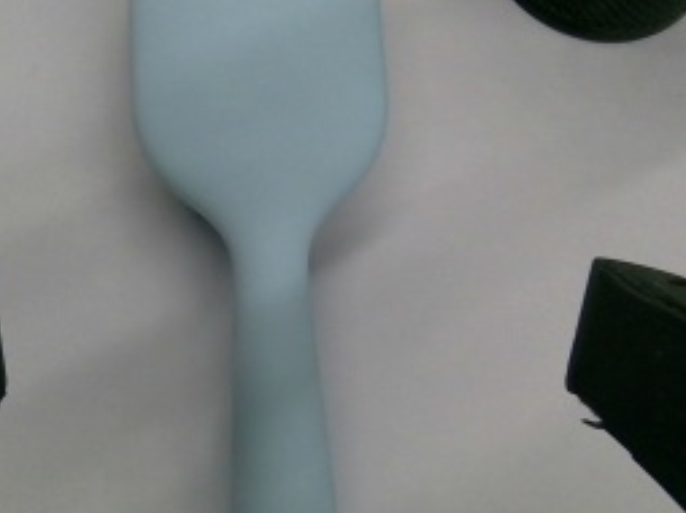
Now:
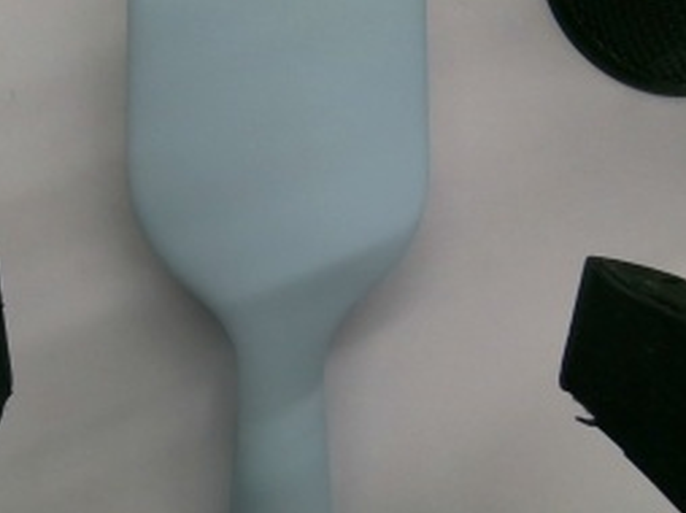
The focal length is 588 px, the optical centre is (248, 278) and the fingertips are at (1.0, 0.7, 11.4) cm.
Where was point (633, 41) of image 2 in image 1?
out of view
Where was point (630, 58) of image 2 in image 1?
[566, 8]
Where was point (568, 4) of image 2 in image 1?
out of view
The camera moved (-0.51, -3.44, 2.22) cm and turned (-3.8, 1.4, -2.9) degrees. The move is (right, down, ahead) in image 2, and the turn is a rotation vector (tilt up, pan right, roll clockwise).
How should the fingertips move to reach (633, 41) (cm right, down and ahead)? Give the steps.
Same point in image 1: out of view, so can't triangulate
Estimated depth ≈ 17.0 cm
Right of the camera ≈ 11.3 cm
Down from the camera ≈ -6.9 cm
From the fingertips = (right, down, depth) - fingertips = (11.3, -6.9, 17.0) - (1.0, 0.7, 11.4) = (10.3, -7.6, 5.6) cm
Between the fingers? no
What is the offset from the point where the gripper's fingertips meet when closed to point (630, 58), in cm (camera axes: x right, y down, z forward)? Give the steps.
Same point in image 1: (566, 8)
Lens distortion: small
Without the rotation = (566, 8) rotated by (3.8, -1.4, 2.9) degrees = (572, -20)
Parallax in y = -20 - 58 = -78 px
Pixels from centre = -20 - 278 = -298 px
Depth = (focal length * move down - pixels from centre * move ahead) / parallax = (588 * (-3.44) - (-298) * 2.22) / (-78) = (-2022.72 - (-661.56)) / (-78) = -1361.16 / (-78) = 17.5 cm
Right of the camera = (x - centre x) * depth / focal length = (630 - 248) * 17.5 / 588 = 11.4 cm
Down from the camera = (y - centre y) * depth / focal length = (58 - 278) * 17.5 / 588 = -6.5 cm
From the fingertips = (right, down, depth) - fingertips = (11.4, -6.5, 17.5) - (1.0, 0.7, 11.4) = (10.4, -7.2, 6.1) cm
Between the fingers? no
